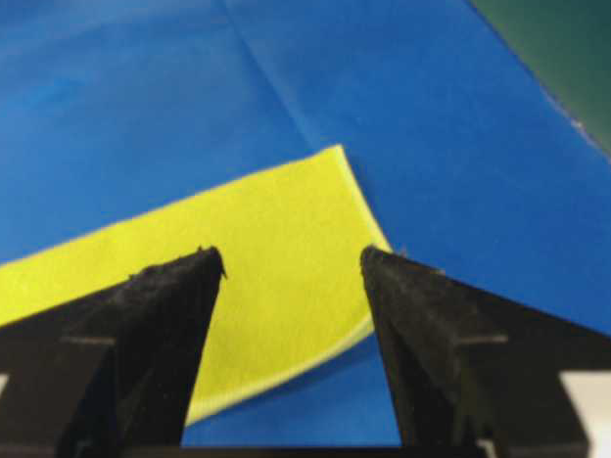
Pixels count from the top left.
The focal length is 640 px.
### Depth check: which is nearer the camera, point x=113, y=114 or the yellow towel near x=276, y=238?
the yellow towel near x=276, y=238

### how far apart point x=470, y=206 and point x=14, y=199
30.4 centimetres

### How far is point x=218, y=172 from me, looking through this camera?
43.5 centimetres

